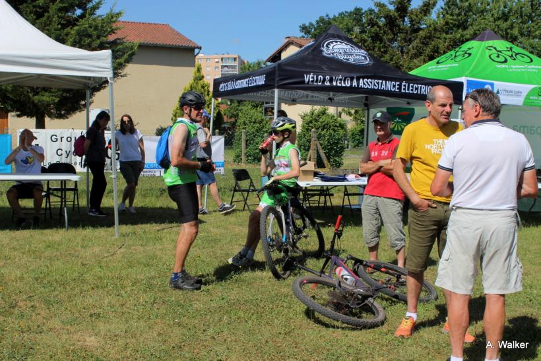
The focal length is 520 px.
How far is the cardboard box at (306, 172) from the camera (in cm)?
836.7
